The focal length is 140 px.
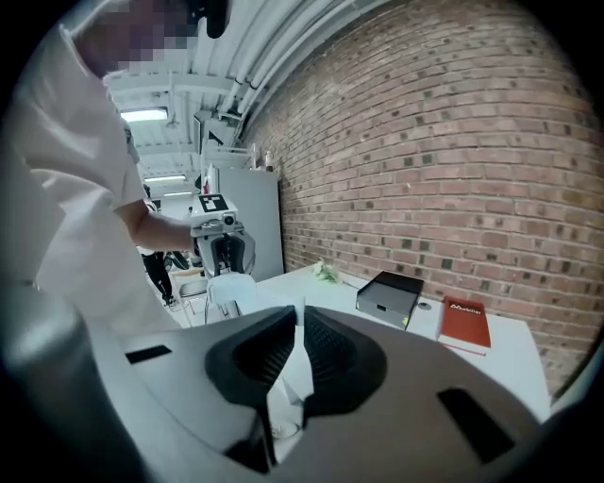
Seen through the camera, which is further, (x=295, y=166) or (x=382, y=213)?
(x=295, y=166)

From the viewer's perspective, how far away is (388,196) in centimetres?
58.2

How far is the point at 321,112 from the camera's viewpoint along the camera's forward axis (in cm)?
76.5

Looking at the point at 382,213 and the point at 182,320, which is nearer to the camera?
the point at 382,213

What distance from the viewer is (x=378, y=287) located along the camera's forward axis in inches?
21.21

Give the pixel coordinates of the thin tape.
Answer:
(300, 312)

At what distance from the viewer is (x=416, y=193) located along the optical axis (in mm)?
481

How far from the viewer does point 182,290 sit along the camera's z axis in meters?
1.237

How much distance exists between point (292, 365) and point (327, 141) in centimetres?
107.9

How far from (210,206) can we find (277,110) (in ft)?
5.020

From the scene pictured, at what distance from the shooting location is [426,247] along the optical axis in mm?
482

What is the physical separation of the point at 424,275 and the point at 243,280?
27.31 inches

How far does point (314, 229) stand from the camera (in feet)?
3.347

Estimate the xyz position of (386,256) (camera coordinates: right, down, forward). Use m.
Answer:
(0.407, 0.084, 0.633)

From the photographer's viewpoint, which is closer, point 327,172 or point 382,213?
point 382,213

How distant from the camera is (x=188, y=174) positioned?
3024 mm

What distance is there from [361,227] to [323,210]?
0.980 ft

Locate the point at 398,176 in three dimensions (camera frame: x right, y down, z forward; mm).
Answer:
(420, -273, 526)
